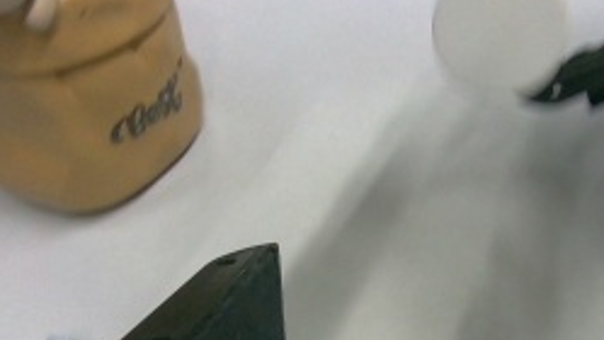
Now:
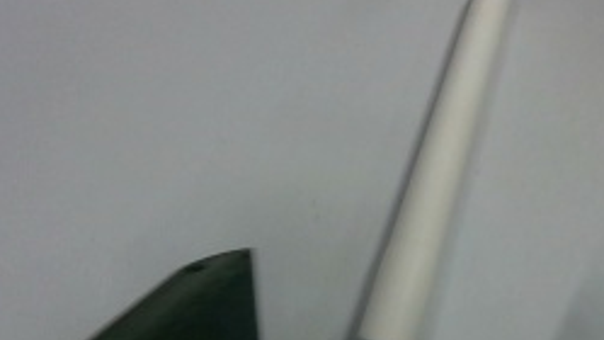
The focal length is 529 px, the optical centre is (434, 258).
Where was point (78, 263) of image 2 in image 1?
out of view
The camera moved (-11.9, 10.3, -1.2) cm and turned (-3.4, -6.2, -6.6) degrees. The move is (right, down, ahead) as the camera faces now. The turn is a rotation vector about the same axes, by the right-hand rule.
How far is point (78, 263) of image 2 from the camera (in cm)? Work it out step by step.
In image 1: out of view, so can't triangulate
Estimated depth ≈ 12.3 cm
